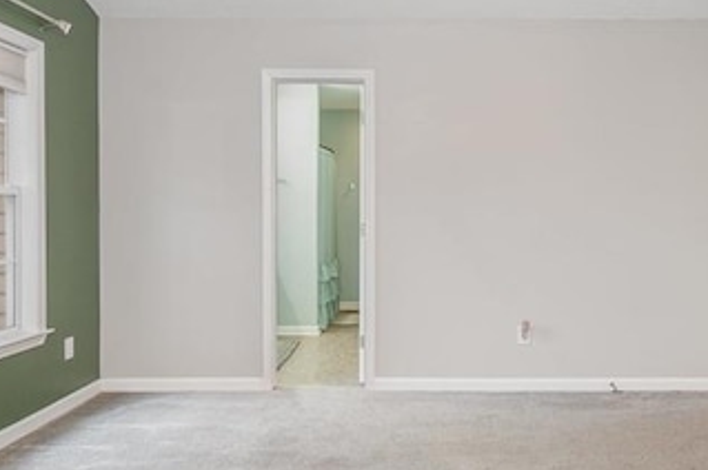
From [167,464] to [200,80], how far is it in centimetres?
238

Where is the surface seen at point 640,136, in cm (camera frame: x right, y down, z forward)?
(189, -65, 381)

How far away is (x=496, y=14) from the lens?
3.85 metres

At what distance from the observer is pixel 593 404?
361cm

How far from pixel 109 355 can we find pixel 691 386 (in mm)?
3800

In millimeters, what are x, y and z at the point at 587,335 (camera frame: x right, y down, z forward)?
(1543, 660, 3885)

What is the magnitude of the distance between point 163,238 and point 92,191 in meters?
0.51

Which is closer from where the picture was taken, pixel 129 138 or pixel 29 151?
pixel 29 151

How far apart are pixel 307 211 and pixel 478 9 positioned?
2816 millimetres

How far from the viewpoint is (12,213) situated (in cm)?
361

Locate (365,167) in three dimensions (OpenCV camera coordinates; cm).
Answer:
(10, -44, 401)

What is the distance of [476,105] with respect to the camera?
3.94 meters

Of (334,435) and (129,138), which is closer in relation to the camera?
(334,435)

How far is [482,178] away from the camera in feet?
13.0

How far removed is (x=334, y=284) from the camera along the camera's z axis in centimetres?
691

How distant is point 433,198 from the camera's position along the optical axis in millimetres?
3991

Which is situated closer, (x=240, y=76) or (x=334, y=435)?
(x=334, y=435)

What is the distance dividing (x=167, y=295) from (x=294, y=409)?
1.17 meters

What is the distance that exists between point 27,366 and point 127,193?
1.22 m

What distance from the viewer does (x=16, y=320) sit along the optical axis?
11.9 feet

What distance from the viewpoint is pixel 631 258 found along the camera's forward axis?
384cm
